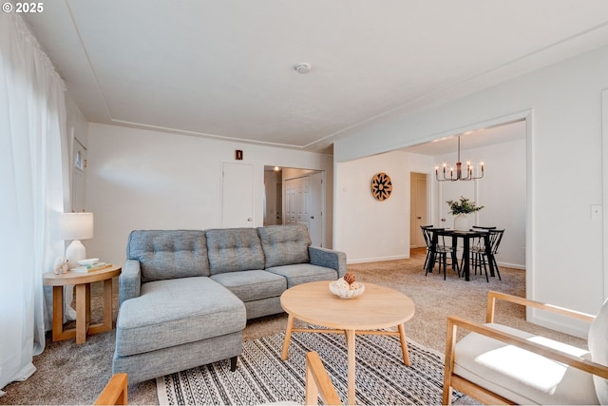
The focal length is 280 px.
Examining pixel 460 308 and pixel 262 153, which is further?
pixel 262 153

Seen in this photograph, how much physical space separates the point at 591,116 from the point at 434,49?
1443 millimetres

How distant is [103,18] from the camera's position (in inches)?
75.5

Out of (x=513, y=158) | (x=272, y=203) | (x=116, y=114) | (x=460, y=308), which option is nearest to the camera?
(x=460, y=308)

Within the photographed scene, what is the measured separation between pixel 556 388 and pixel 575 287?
6.36ft

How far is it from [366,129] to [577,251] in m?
3.07

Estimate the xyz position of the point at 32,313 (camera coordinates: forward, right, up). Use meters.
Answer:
(1.99, -1.95, -0.79)

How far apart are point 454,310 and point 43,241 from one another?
3.96 meters

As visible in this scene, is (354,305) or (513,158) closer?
(354,305)

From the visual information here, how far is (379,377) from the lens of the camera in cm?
179

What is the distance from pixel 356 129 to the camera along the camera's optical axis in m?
4.65

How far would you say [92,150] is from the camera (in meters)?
4.33

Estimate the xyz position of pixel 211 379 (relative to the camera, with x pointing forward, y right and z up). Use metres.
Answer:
(1.76, -0.59, -1.13)

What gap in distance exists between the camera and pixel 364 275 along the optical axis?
15.1 feet

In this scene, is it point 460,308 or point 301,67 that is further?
point 460,308

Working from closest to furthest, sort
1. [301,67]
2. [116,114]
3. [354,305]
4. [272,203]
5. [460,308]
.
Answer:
[354,305] → [301,67] → [460,308] → [116,114] → [272,203]

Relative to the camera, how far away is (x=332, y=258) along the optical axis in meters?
3.10

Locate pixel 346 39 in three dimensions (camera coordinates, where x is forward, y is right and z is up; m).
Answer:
(2.15, 0.33, 1.27)

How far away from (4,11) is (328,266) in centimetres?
311

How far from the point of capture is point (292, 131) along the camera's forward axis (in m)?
4.77

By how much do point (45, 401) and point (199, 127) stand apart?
12.5 ft

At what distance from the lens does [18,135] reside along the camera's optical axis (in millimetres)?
1842

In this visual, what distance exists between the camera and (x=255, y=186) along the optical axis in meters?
5.64
